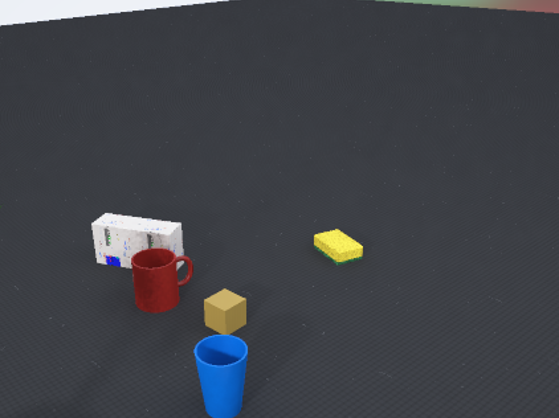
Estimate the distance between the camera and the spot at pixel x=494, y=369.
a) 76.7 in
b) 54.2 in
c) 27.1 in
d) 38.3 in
d)
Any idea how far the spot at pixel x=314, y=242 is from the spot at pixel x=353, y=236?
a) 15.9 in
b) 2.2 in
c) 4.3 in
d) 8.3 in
c)
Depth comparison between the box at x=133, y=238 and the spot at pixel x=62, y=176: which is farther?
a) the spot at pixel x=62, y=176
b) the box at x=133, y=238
a)
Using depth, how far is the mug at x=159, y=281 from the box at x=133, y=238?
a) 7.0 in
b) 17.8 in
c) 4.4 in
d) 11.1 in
a)
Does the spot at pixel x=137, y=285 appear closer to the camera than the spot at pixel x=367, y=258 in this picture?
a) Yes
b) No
a)
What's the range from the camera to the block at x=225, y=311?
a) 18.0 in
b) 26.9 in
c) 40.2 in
c)
